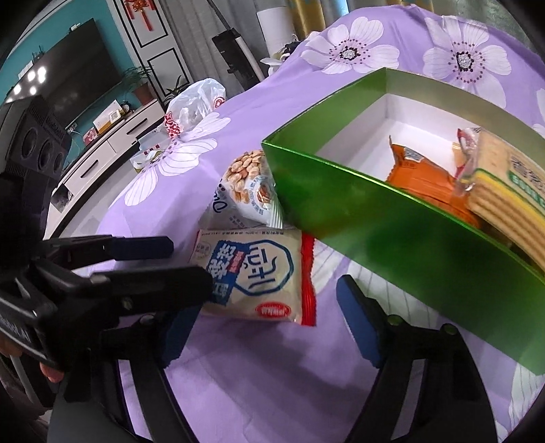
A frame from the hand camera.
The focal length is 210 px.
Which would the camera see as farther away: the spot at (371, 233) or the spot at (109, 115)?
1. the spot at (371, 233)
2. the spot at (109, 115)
2. the spot at (109, 115)
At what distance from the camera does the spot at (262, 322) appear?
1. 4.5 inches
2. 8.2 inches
1. 4.5 inches
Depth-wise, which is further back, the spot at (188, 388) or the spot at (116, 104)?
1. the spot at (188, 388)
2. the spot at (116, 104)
2. the spot at (116, 104)
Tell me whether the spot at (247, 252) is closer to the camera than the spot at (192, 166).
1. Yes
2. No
1. Yes
